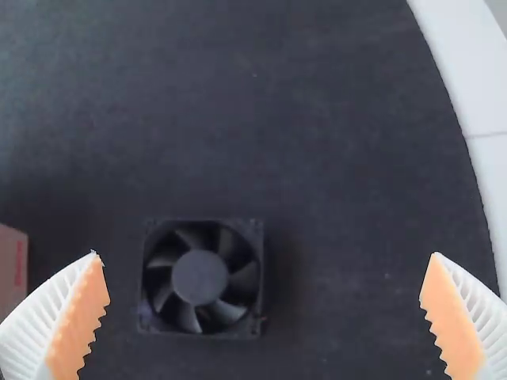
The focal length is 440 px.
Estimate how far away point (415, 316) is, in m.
0.326
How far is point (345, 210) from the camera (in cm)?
35.6
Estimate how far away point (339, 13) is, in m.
0.425
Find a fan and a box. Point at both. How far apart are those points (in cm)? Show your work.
Fan: pixel (201, 275), depth ≈ 31.7 cm
Box: pixel (13, 241), depth ≈ 33.5 cm
Gap across the image ≈ 18.2 cm
Depth gap = 33.5 − 31.7 = 1.8 cm
Total distance = √(gap across the image² + depth gap²) = √(18.2² + 1.8²) = 18.3 cm
